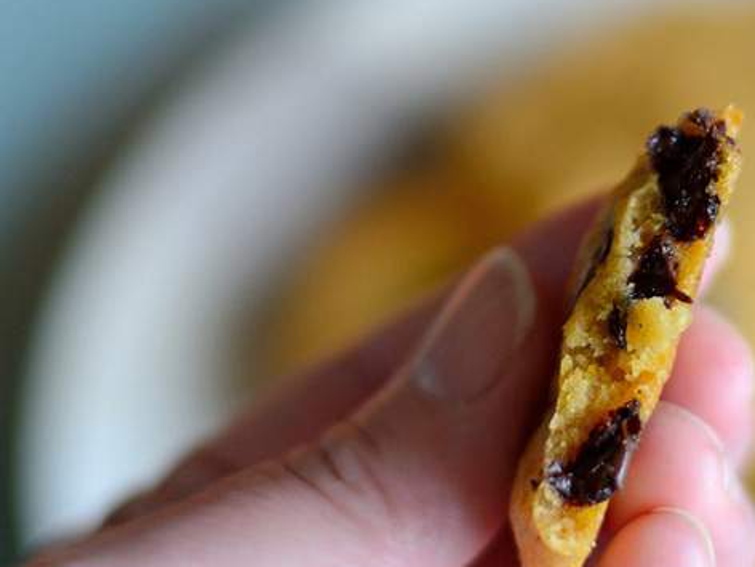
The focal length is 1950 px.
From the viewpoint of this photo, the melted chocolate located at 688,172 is 182 mm away.
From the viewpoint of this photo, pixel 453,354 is 214 mm away.
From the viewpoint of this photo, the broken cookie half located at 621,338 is 181 mm away.
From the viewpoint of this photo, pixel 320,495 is 203 mm away.
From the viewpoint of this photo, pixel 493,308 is 217 mm away.
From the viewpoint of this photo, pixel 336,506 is 202 mm away.
